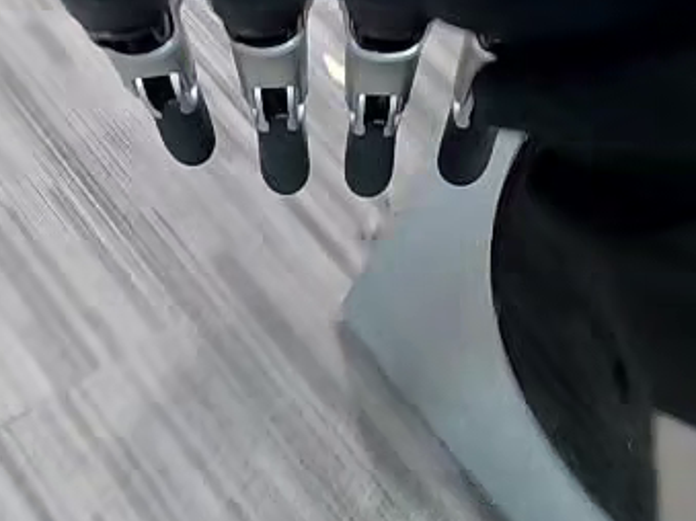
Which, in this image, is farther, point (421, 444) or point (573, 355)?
point (421, 444)

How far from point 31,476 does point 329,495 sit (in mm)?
264

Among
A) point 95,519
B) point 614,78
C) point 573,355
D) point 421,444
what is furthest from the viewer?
point 421,444

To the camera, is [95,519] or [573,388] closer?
[573,388]

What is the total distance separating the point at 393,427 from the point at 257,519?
0.16 m

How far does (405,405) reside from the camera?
66.7 cm

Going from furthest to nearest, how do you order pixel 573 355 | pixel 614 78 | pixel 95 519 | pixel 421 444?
pixel 421 444
pixel 95 519
pixel 573 355
pixel 614 78

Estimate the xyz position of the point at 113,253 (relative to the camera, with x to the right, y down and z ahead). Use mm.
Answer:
(-246, -6, 668)

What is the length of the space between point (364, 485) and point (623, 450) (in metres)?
0.29

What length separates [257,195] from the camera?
0.75 m

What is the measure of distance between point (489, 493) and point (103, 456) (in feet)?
1.17

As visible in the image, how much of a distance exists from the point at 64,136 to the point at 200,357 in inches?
11.96

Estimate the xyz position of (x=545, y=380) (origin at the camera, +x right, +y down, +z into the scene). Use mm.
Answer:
(127, 79, 415)

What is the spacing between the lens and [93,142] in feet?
2.38

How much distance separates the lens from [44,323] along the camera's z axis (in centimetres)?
61.4

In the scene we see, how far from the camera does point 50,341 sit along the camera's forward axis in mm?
606

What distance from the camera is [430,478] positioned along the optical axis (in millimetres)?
636

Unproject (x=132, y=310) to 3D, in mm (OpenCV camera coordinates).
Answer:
(-219, 52, 642)

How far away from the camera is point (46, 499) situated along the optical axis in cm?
54.0

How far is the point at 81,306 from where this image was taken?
0.63 meters

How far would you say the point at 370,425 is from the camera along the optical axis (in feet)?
2.12

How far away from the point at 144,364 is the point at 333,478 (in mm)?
215

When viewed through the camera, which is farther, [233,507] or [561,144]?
[233,507]
